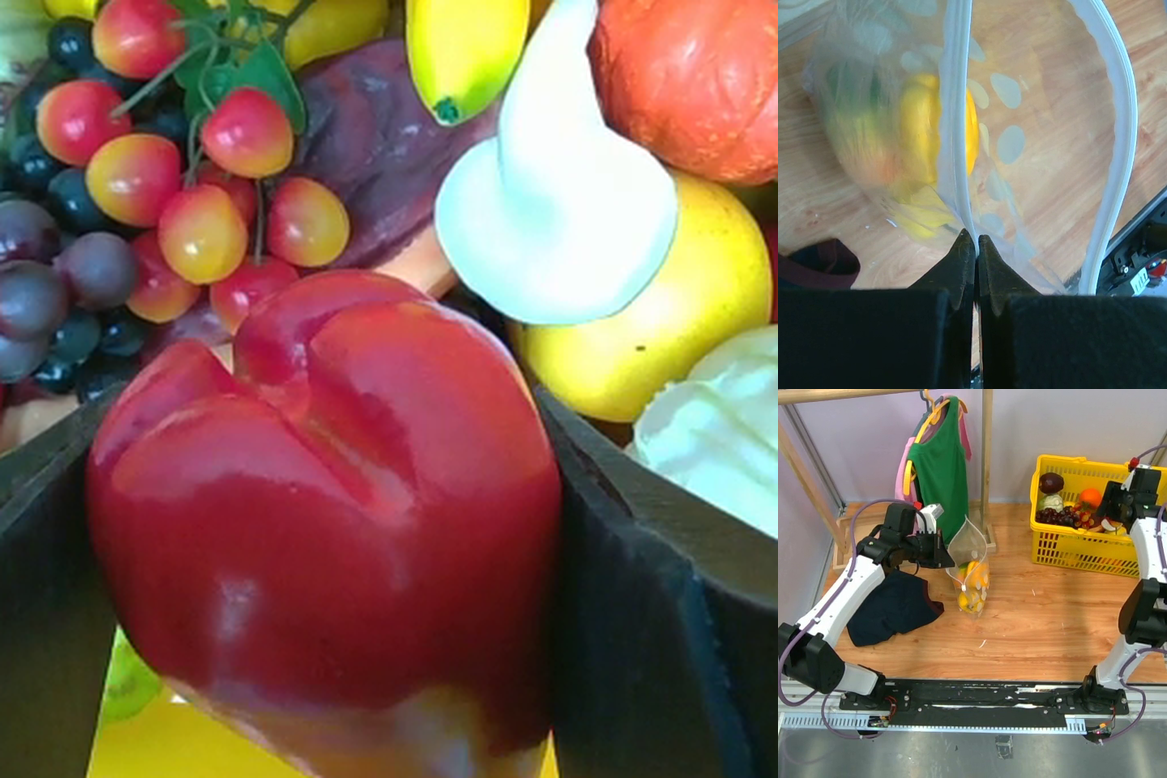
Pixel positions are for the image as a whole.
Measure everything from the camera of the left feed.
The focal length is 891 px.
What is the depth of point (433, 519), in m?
0.095
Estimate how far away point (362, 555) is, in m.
0.093
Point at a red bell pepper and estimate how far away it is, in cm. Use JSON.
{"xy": [332, 550], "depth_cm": 9.3}
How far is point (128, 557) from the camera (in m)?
0.101
